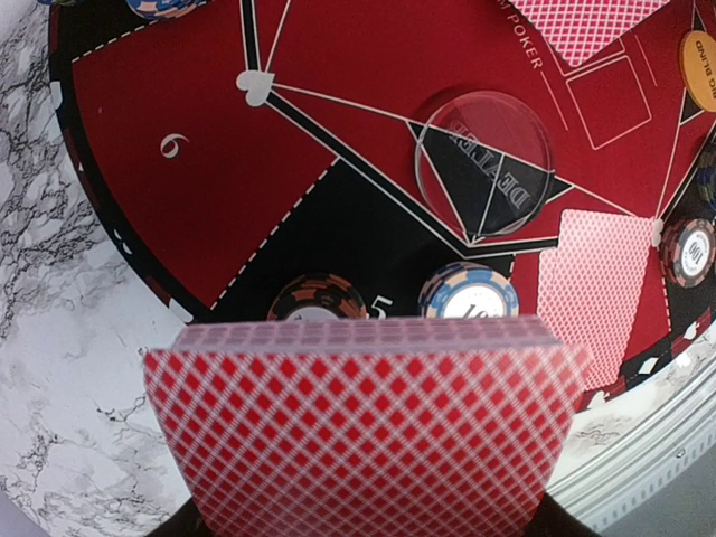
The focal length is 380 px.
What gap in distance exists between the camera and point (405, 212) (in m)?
0.15

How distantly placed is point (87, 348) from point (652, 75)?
33.7cm

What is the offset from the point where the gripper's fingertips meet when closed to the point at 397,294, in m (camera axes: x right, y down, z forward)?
(0.013, -0.045, 0.072)

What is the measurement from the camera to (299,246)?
15.7 centimetres

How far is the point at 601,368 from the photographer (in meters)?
0.18

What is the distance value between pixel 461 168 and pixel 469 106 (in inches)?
1.01

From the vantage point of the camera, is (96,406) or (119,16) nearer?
(119,16)

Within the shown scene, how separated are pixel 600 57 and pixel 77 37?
250 millimetres

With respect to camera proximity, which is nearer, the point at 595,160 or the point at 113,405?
the point at 595,160

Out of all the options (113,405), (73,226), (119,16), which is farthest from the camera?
(113,405)

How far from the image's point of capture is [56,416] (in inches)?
7.21

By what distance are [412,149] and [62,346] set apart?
21.6cm

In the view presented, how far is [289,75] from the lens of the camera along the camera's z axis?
0.443 feet

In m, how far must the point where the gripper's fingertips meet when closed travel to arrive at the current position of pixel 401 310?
0.09

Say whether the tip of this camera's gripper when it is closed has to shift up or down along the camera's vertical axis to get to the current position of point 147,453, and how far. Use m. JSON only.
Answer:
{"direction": "down", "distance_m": 0.058}

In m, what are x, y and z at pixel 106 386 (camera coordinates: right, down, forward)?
(-0.149, 0.063, 0.176)

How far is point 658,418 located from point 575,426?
88mm

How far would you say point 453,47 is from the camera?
0.13m

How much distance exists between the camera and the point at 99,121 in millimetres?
133

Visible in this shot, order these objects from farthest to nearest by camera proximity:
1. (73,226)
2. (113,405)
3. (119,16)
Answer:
(113,405) > (73,226) > (119,16)

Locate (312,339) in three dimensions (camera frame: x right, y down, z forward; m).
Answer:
(-0.007, 0.008, 0.049)

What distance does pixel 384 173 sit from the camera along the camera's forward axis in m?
0.15

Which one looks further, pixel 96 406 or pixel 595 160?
pixel 96 406

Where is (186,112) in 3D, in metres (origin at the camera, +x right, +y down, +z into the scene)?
(-0.075, -0.069, 0.136)

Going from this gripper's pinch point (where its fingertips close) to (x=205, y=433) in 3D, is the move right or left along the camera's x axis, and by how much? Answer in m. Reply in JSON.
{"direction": "left", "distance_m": 0.024}

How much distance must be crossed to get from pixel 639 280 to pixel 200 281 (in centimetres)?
22.4

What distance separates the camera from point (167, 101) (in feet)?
0.44
